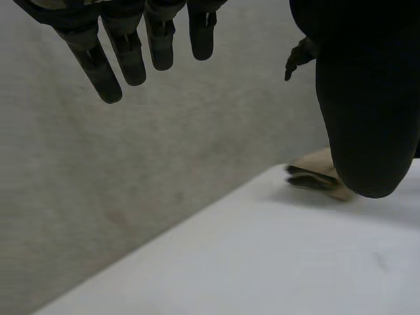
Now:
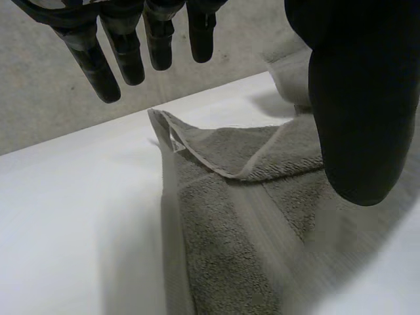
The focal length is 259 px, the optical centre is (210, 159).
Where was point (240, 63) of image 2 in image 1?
[194, 198]
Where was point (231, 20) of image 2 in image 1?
[178, 162]
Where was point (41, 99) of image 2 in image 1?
out of view
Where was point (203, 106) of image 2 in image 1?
[164, 268]
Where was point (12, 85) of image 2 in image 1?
out of view
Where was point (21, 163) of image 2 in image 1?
out of view
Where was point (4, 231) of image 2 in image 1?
out of view
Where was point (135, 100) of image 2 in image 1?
[85, 267]
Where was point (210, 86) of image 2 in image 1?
[168, 227]
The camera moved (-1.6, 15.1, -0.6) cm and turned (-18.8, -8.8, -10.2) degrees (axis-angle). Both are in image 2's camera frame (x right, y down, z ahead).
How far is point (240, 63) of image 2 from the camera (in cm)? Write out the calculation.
In image 1: (194, 198)
Lens distortion: small
With the camera's turn undone = (194, 198) rotated by (18.8, 8.8, 10.2) degrees = (235, 113)
Parallax in y = 113 - 63 = 50 px
Pixels from centre = 113 - 159 = -46 px
Depth = (focal length * move down - pixels from centre * move ahead) / parallax = (259 * 15.1 - (-46) * (-0.6)) / 50 = (3910.9 - 27.6) / 50 = 3883.3 / 50 = 77.7 cm
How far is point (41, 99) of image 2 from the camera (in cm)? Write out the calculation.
In image 1: out of view, so can't triangulate
Estimated depth ≈ 59.6 cm
